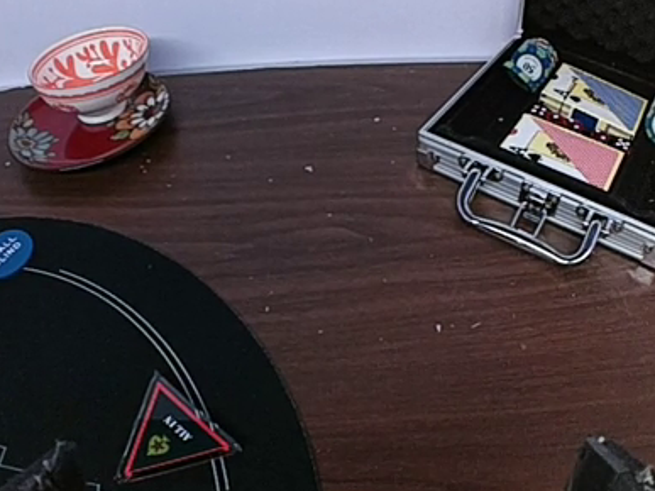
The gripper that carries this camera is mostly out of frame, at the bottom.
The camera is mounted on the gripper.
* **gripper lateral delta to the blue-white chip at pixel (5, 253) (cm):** left: 24.2
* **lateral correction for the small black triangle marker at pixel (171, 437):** left
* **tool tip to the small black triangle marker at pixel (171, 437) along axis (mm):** 139
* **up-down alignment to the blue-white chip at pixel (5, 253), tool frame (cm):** down: 11.7
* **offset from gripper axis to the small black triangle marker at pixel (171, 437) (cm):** left: 8.4, down: 15.2
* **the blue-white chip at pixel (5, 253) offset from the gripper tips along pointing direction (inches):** 10.5
